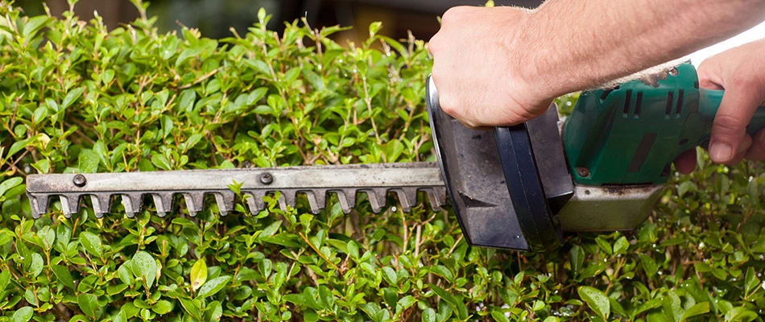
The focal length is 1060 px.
The real-world distance between the surface at (263, 257) and the black safety shield located at (503, 179) is approximately 0.193 meters.
The camera sees the black safety shield at a depth of 0.770 meters.
In the real scene, the surface at (403, 100) and the surface at (400, 97) are separated by 0.004 meters, point to point.
